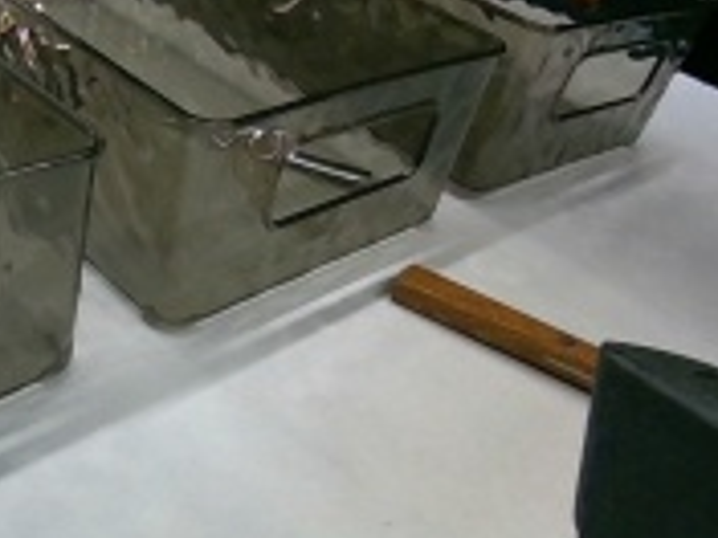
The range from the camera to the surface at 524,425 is 29.5 cm.
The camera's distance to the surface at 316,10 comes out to 40.2 cm.
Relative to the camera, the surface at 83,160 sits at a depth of 21.2 cm.
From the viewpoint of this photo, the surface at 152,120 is 24.6 cm away.
